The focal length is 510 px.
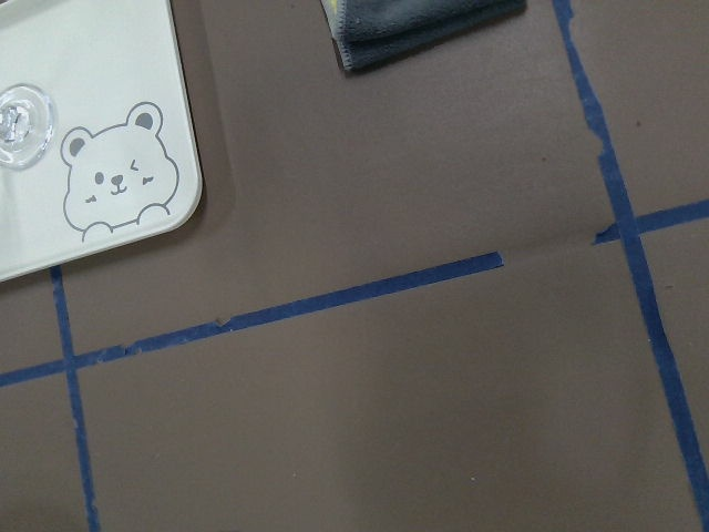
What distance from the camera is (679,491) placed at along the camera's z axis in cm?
27.8

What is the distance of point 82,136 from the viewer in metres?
0.398

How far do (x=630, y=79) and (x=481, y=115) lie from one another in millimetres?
87

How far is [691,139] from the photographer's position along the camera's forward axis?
289mm

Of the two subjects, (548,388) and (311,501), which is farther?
(311,501)

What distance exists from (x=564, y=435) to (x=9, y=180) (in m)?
0.450

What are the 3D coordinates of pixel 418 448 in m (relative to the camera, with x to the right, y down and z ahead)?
(0.039, 0.114, 0.317)

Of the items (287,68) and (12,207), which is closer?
(287,68)

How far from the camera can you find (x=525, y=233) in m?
0.309

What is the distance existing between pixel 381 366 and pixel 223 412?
0.383ft

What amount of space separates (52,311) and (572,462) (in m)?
0.381

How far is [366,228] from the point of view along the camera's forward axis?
33.5 centimetres

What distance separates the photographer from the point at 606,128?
302 millimetres

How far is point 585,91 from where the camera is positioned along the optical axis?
0.306m

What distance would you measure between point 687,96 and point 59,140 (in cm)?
43.8

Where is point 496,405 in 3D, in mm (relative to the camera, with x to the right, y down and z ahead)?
(84, 84, 306)

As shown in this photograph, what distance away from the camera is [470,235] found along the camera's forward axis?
0.318m

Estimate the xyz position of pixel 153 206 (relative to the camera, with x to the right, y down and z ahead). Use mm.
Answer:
(-148, -42, 375)

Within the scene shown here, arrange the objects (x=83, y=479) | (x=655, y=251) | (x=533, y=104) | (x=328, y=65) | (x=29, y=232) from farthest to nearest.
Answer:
(x=29, y=232), (x=83, y=479), (x=328, y=65), (x=533, y=104), (x=655, y=251)

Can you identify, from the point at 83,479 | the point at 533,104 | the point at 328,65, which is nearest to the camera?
the point at 533,104

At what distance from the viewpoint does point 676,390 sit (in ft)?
0.927

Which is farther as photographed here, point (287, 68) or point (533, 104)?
point (287, 68)

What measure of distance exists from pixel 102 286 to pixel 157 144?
0.114 m
